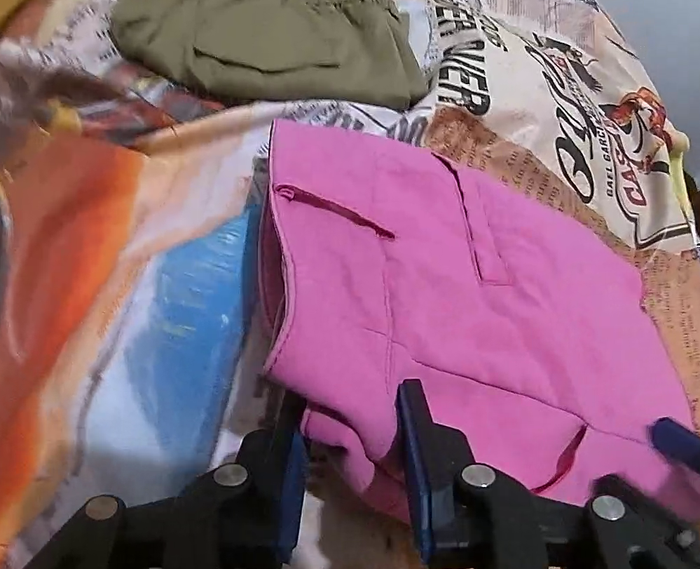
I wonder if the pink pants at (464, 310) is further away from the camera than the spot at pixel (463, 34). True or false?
False
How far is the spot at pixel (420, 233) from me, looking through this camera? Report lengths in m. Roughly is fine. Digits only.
0.17
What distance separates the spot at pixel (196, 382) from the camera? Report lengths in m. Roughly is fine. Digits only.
0.14
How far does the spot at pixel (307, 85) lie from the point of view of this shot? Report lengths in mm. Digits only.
297
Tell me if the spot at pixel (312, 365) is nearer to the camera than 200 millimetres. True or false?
True
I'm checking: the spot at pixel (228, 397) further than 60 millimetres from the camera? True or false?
True
